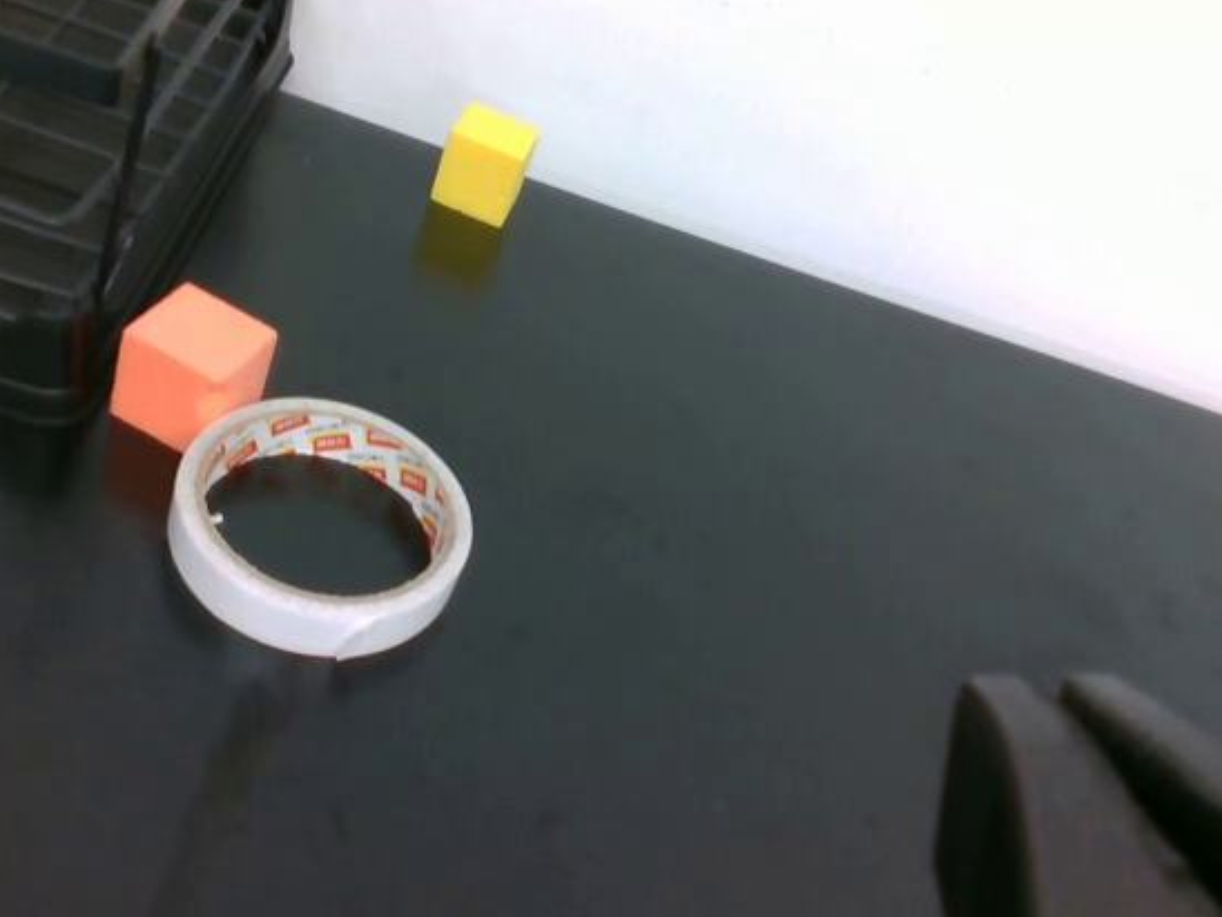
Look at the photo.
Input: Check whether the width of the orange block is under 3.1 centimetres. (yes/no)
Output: no
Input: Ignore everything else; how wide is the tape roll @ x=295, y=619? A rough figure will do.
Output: 9 centimetres
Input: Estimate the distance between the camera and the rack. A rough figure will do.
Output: 55 centimetres
